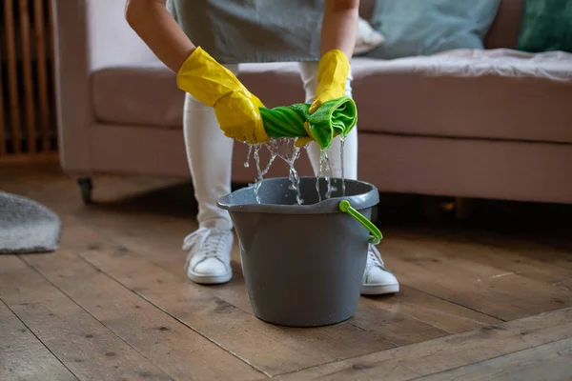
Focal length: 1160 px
Question: distance camera the grey plastic bucket
Answer: 7.4 feet.

Question: distance camera the green cloth seen at column 316, row 121
Answer: 7.3 feet.

Question: distance camera the yellow rubber glove seen at column 223, row 97
Answer: 7.5 feet.

Question: distance camera the point at column 184, row 291
Answer: 8.5 feet.

Question: distance camera the white sneaker seen at column 209, row 255
Answer: 8.8 feet.

Question: distance camera the point at column 342, row 229
Answer: 7.5 feet.

Question: Of the two, the point at column 207, row 85 and the point at column 418, row 152, which one is farther back?
Answer: The point at column 418, row 152.

